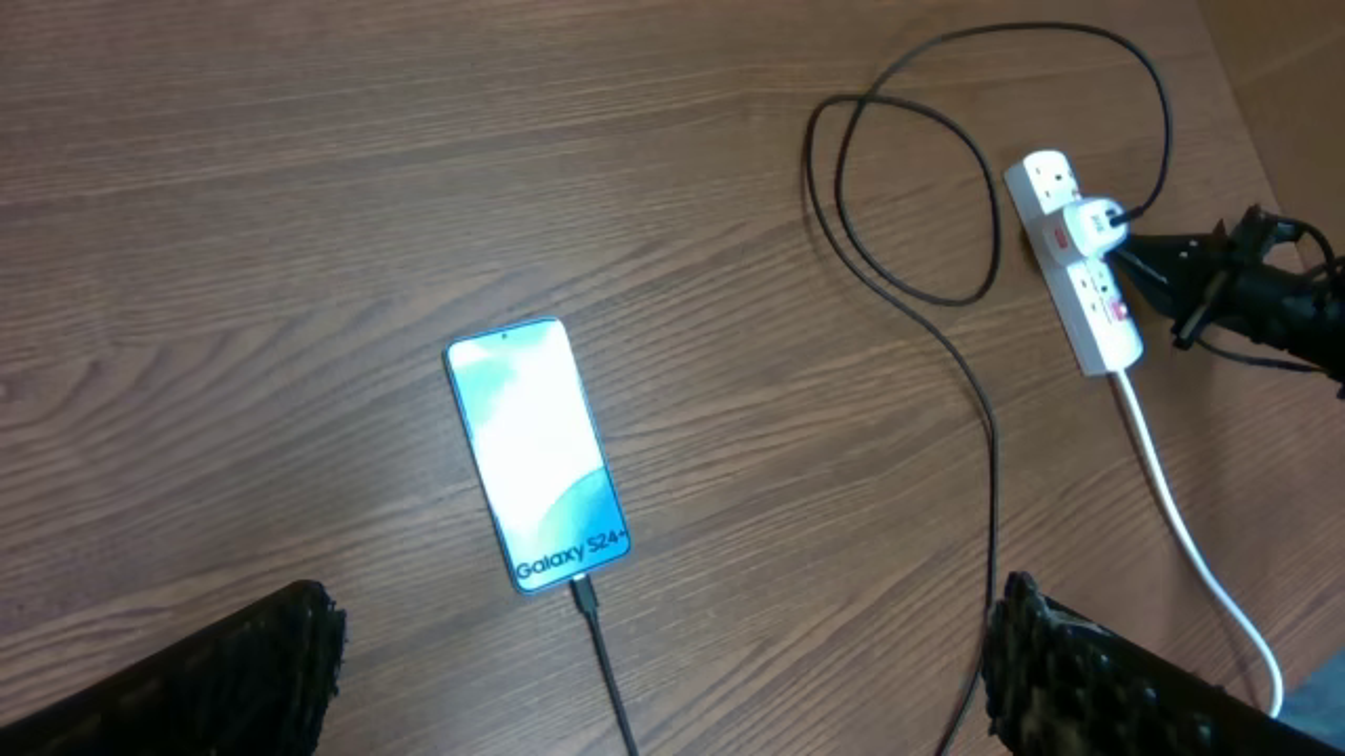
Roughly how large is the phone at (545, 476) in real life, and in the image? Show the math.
Physical size ≈ 15.6 cm
Edges: (500, 329), (575, 574)
Apparent size = √((575 − 500)² + (574 − 329)²) = 256 px
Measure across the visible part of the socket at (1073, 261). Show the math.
Physical size ≈ 20.6 cm
Edges: (1030, 154), (1117, 370)
Apparent size = √((1117 − 1030)² + (370 − 154)²) = 233 px
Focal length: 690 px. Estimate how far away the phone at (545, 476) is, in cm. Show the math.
Distance = focal length × physical size / apparent size = 690 × 15.6 / 256 = 42.0 cm
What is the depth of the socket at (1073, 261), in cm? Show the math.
Distance = focal length × physical size / apparent size = 690 × 20.6 / 233 = 61.0 cm
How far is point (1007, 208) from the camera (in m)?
0.62
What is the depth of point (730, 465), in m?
0.47
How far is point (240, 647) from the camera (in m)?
0.07
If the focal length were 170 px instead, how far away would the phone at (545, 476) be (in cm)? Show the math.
Distance = focal length × physical size / apparent size = 170 × 15.6 / 256 = 10.4 cm
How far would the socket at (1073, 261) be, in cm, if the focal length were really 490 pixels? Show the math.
Distance = focal length × physical size / apparent size = 490 × 20.6 / 233 = 43.3 cm
